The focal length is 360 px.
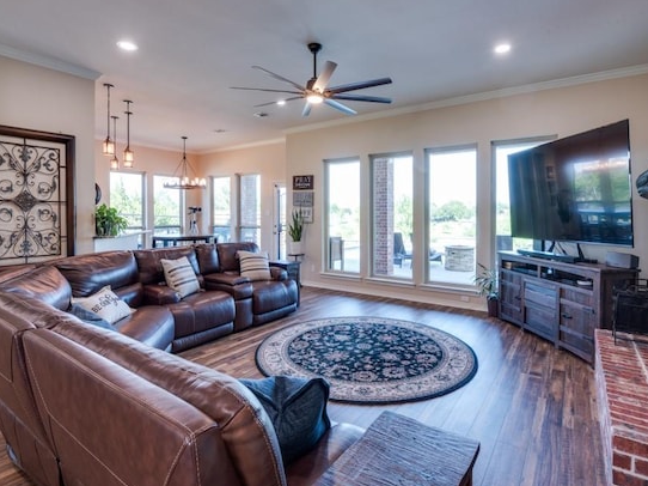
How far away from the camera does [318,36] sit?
3329mm

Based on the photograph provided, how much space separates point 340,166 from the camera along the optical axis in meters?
6.60

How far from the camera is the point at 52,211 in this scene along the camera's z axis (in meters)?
4.12

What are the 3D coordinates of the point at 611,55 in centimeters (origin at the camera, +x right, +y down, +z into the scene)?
(300, -195, 358)

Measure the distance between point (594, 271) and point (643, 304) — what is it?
784 millimetres

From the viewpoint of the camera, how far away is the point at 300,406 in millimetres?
1209

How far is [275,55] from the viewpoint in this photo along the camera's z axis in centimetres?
375

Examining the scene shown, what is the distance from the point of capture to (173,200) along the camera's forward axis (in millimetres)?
9193

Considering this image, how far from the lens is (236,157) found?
8.79 m

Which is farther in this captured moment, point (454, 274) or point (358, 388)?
point (454, 274)

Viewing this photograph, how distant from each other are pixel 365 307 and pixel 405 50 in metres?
3.35

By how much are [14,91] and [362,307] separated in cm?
473

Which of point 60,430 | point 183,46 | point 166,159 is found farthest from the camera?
point 166,159

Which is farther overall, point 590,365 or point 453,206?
point 453,206

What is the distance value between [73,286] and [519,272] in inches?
182

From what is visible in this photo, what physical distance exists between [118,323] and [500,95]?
5.11m

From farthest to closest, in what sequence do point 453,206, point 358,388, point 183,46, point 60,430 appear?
1. point 453,206
2. point 183,46
3. point 358,388
4. point 60,430

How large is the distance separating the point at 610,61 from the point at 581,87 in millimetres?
459

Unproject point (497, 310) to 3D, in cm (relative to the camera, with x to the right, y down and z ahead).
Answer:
(226, 87, 460)

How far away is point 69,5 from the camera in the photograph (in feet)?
9.64

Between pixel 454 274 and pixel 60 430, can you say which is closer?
pixel 60 430

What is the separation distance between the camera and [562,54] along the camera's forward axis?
3.60 m

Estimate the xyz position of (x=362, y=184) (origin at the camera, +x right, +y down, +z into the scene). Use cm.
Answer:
(68, -100, 614)
